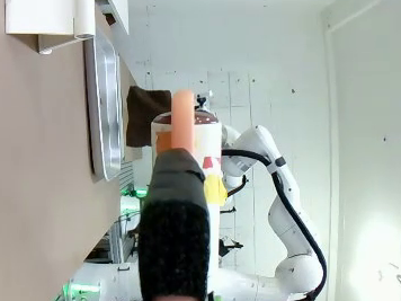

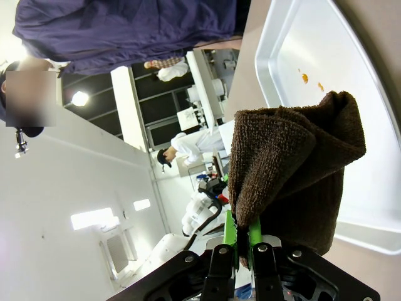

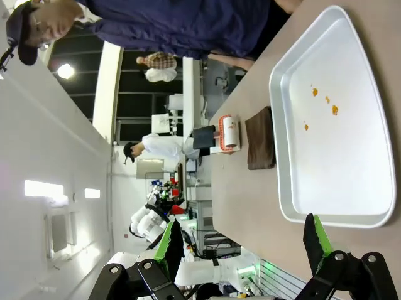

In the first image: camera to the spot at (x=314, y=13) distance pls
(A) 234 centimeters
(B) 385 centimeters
B
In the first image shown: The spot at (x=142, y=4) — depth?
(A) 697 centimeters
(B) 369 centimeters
B
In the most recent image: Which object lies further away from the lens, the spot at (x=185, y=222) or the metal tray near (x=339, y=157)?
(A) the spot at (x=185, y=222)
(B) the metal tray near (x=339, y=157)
A
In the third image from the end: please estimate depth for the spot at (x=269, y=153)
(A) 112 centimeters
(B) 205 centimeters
A
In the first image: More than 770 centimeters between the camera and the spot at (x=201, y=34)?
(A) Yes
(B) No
B
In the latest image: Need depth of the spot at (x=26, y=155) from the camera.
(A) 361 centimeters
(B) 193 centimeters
B
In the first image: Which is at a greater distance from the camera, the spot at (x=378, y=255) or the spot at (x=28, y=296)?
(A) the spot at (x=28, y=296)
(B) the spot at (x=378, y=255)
B
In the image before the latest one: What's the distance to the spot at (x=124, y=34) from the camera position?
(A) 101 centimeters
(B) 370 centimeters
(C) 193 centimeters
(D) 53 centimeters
D
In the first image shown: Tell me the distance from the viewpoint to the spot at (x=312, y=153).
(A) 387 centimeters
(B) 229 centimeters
A
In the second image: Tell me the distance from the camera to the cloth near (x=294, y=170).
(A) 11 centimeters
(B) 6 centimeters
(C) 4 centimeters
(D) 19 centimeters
A
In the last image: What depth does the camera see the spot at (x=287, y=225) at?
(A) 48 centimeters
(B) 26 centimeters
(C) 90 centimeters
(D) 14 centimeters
A
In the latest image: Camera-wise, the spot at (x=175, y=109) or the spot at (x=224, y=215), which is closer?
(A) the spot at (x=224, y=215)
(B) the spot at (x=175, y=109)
A
